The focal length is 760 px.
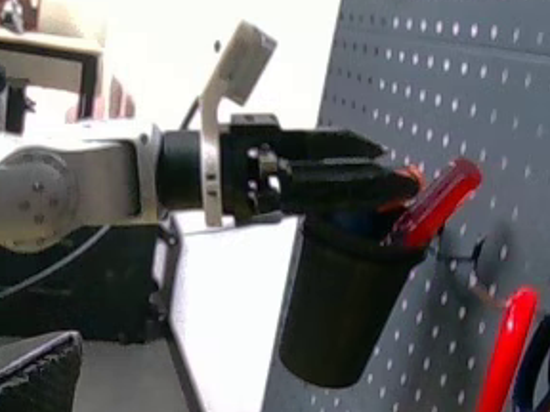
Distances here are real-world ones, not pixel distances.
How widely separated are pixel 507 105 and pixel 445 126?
0.067 metres

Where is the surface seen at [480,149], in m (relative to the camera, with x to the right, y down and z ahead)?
(0.128, -0.034, 0.476)

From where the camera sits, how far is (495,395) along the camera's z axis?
0.328 m

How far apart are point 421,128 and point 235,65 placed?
0.191 metres

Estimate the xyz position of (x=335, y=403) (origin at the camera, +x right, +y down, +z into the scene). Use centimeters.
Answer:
(5.4, 17.3, 64.9)

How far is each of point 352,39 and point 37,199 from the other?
367mm

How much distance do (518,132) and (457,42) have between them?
101mm

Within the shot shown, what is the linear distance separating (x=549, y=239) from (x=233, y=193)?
0.567ft

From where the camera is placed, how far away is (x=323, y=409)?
0.671 metres

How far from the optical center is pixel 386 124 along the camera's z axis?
1.973 ft

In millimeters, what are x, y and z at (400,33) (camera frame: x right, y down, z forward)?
(96, -130, 596)

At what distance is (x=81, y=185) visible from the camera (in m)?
0.417

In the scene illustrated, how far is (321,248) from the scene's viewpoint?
1.445 ft

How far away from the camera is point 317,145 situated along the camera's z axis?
45.2cm

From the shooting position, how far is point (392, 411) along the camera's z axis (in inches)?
21.76

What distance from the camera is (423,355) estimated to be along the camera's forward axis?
0.515 metres

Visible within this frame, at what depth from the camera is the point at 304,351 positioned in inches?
18.64
